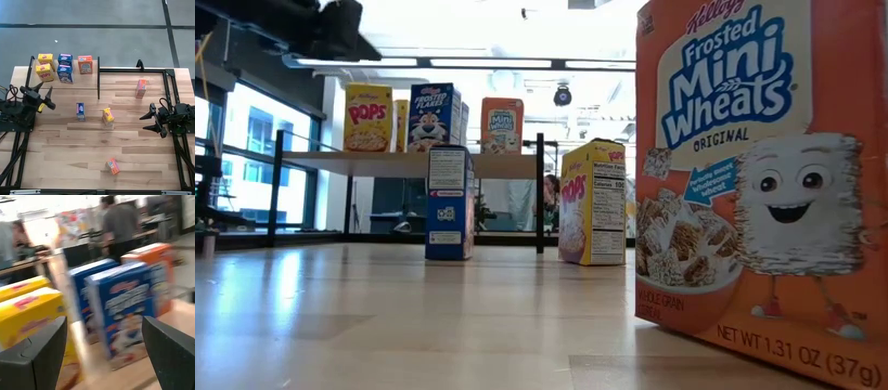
viewer distance to the shelf boxes at (119, 312) (m):
0.207
sensor-to-surface at (182, 242) distance (m):
5.443
farther one between the surface at (152, 352) and the surface at (33, 356):
surface at (152, 352)
farther from lens, the surface at (177, 324) or the surface at (61, 266):
surface at (61, 266)
farthest of the surface at (169, 373) and the surface at (41, 260):
surface at (41, 260)
point-to-point distance the shelf boxes at (119, 312)–the surface at (61, 266) (m):
5.023
